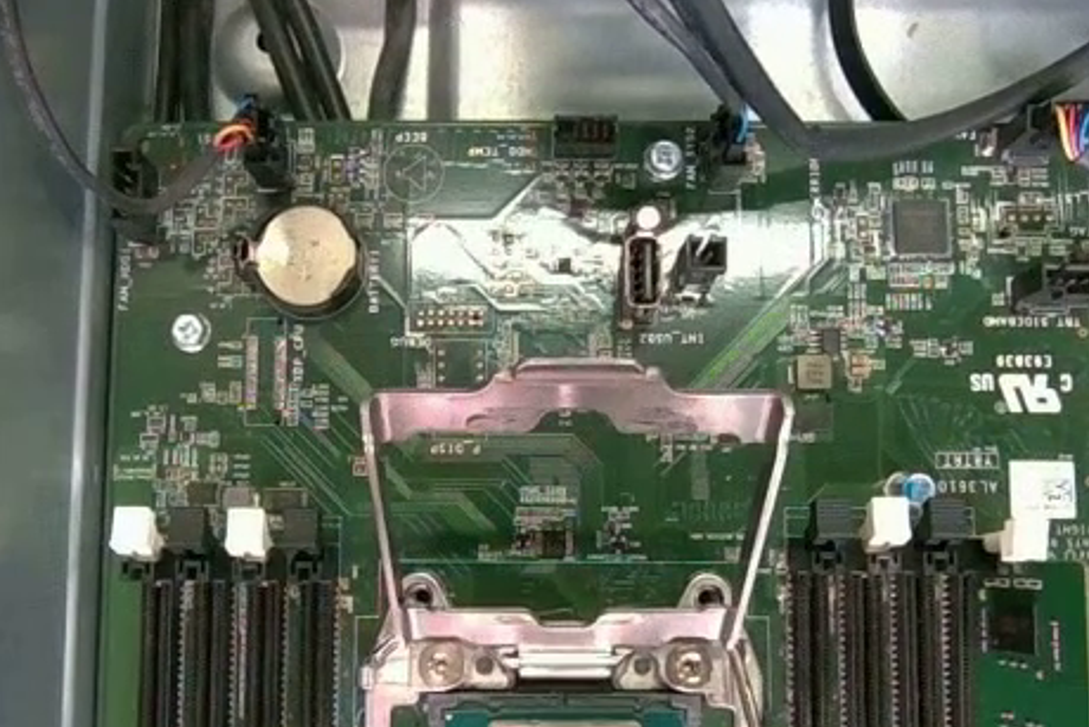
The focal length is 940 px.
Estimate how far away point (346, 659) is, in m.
0.181
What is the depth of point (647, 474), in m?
0.184
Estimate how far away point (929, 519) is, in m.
0.166
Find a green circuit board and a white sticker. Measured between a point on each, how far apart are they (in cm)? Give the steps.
Green circuit board: pixel (865, 292), depth ≈ 18.7 cm
White sticker: pixel (1045, 486), depth ≈ 18.4 cm
Gap in the image plane ≈ 5.2 cm
Depth gap = 18.7 - 18.4 = 0.3 cm
Straight-line distance = sqrt(gap in the image plane^2 + depth gap^2) = sqrt(5.2^2 + 0.3^2) = 5.2 cm
